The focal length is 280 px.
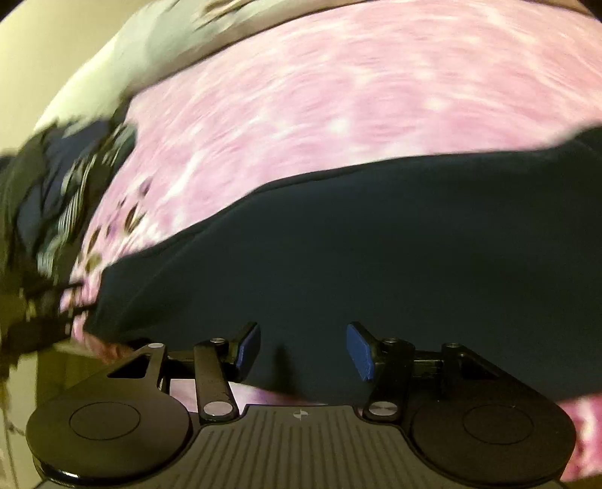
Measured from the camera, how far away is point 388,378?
6.9 cm

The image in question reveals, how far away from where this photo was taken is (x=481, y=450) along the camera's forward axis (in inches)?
1.42

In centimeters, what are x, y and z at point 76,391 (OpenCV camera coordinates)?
(-5.6, 3.5, 5.1)

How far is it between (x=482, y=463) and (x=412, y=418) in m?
0.021

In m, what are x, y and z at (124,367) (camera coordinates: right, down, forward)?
(-0.052, 0.034, 0.072)

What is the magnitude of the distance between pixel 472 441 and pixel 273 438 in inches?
1.63

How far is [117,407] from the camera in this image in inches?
1.99

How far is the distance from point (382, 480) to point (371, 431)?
14 mm

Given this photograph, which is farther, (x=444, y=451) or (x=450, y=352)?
(x=450, y=352)

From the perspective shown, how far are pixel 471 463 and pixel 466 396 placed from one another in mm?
24

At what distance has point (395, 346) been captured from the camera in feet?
0.297

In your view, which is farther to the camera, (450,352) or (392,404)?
(450,352)

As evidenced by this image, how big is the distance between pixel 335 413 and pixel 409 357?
37 mm

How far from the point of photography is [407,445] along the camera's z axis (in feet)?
0.142

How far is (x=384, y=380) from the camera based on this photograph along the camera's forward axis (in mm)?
68

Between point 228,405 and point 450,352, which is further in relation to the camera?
point 450,352

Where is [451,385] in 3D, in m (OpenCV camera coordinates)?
(0.042, 0.034, 0.061)

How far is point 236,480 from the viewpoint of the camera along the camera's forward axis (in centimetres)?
3.6

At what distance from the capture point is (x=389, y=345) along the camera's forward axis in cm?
9.3

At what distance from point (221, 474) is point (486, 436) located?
0.173ft

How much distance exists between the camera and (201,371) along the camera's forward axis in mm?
74

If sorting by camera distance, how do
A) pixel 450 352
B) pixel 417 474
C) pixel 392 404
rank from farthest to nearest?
pixel 450 352 > pixel 392 404 > pixel 417 474

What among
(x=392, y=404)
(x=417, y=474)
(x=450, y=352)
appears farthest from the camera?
(x=450, y=352)
